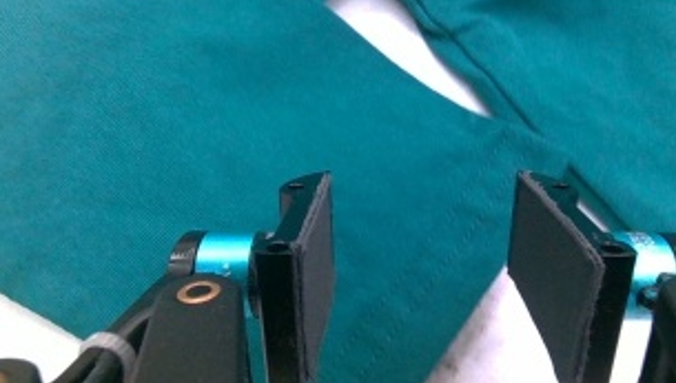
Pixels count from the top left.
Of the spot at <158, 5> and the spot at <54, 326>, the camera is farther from the spot at <158, 5>.
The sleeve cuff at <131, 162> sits 13.9 cm from the camera.
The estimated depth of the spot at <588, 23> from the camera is 14.1 cm.
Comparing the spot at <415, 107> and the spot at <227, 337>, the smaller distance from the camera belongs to the spot at <227, 337>.
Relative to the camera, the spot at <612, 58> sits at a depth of 13.7 cm.
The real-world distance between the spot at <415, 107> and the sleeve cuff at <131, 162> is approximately 8.1 cm.
